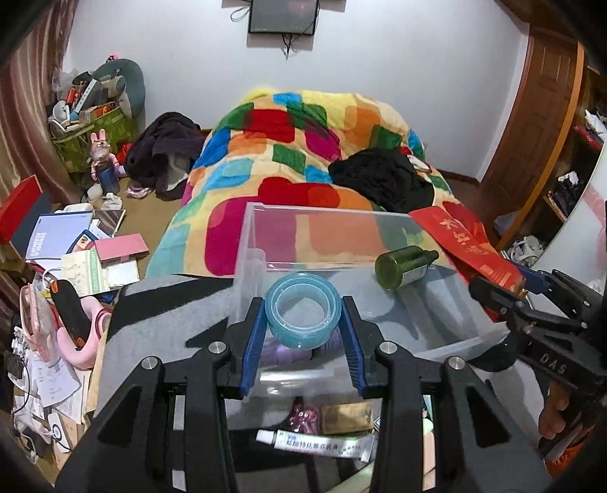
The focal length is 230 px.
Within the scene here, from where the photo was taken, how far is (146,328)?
17.7 centimetres

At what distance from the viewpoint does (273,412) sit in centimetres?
14.5

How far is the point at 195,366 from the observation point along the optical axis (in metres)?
0.062

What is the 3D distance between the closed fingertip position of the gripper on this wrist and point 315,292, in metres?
0.015

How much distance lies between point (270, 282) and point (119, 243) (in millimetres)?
523

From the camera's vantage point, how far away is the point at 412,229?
0.251 metres

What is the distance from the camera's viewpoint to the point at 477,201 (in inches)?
67.48

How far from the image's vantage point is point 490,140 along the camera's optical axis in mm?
1588

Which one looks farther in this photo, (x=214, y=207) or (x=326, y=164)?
(x=326, y=164)

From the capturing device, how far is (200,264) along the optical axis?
33.5 cm

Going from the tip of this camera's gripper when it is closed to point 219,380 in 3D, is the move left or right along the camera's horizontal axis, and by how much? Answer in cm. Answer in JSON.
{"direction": "left", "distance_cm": 2.6}

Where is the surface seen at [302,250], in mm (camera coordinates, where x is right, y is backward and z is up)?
(-2, -257, -7)

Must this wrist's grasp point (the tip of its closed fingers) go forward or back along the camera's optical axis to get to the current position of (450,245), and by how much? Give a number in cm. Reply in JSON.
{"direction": "forward", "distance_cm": 3.4}

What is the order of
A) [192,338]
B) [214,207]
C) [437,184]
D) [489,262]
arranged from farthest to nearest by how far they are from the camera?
[437,184]
[214,207]
[192,338]
[489,262]

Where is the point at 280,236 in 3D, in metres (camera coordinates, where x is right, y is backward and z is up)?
(-0.024, -0.242, 0.009)

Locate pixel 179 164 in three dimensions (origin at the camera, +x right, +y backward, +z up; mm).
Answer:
(-441, -704, 285)

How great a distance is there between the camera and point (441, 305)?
9.46 inches

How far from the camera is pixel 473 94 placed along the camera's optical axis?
1.269 meters

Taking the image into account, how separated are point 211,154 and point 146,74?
1.274 m

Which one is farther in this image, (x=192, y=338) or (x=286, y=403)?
(x=192, y=338)

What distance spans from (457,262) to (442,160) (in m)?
2.203

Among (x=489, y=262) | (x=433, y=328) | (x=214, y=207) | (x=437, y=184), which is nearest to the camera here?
(x=489, y=262)

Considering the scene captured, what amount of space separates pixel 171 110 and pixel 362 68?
53.56 inches

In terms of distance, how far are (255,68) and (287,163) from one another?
112.9cm

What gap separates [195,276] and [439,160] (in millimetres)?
2260

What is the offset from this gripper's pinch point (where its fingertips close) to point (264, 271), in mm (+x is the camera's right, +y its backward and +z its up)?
(-43, -124, 5)

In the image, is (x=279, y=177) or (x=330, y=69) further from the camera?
(x=330, y=69)
